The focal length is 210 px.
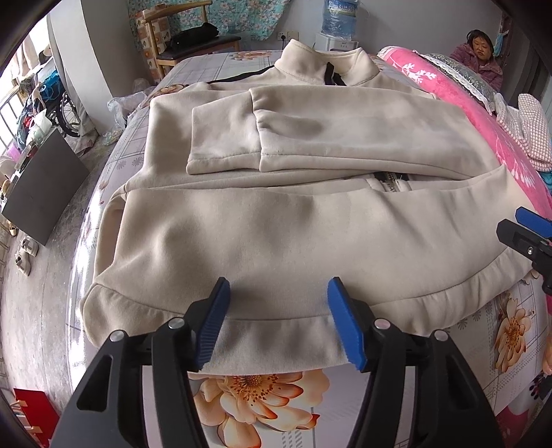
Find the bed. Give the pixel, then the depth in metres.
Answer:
[262,403], 0.101 metres

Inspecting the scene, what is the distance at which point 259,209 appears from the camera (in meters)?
0.144

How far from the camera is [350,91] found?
0.725ft

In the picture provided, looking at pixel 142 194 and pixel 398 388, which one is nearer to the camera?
pixel 398 388

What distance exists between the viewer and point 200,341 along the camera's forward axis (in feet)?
0.227

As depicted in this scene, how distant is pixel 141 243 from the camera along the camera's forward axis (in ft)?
0.445

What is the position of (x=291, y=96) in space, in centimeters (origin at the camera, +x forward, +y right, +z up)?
(21.1, 1.7, 15.8)

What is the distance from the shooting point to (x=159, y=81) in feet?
3.688

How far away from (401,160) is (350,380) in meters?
0.181

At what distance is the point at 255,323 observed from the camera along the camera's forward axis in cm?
11.2

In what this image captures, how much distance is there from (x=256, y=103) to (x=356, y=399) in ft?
0.915

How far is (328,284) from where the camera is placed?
0.117 meters

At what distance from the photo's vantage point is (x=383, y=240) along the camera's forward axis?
0.132 meters

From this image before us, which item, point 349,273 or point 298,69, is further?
point 298,69

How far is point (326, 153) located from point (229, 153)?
0.259 feet

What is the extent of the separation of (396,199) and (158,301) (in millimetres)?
187

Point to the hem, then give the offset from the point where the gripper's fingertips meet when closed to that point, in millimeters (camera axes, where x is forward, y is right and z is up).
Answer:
(276, 331), offset (-22, 0, -20)

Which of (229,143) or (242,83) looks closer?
(229,143)

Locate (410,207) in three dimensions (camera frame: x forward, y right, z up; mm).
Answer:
(144, 107, 19)
